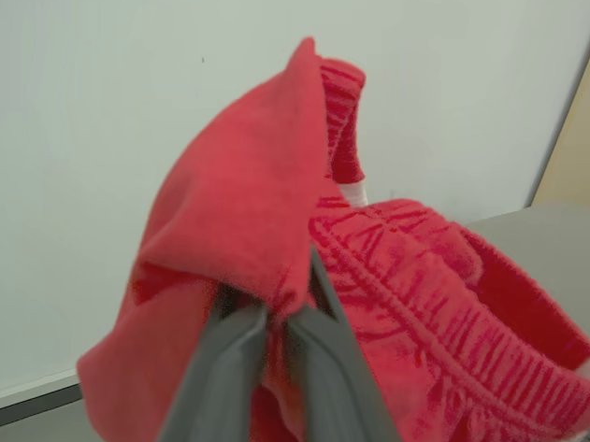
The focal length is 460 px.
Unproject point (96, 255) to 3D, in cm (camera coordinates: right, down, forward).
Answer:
(-31.1, 5.4, 69.3)

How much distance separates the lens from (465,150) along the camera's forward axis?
1.24 meters

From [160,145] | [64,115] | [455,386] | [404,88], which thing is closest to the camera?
[455,386]

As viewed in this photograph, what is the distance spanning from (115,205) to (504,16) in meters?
1.01

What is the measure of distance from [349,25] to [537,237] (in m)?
0.57

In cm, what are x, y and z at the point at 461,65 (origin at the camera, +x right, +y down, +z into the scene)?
(39.3, -36.8, 109.4)

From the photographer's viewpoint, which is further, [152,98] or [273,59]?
[273,59]

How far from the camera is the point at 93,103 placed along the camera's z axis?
604 millimetres

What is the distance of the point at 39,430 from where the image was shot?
0.73m

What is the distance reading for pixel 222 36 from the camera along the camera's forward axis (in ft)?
2.25

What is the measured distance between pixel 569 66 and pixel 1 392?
1.69m

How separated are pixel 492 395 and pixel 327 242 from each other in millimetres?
54

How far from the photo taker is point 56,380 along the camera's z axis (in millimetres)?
730

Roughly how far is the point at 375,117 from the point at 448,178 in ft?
1.23

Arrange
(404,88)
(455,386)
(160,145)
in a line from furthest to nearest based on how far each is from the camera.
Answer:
(404,88) → (160,145) → (455,386)

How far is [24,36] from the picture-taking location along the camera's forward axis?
0.52 meters

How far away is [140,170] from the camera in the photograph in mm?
687

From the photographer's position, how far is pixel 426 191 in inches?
47.22

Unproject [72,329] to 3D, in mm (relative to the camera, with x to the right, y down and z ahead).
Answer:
(-361, 177, 714)

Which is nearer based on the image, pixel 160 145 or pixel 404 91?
pixel 160 145

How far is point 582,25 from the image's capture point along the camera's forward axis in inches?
54.38

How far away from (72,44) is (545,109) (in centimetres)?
139.0

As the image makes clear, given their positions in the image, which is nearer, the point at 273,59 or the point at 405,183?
the point at 273,59
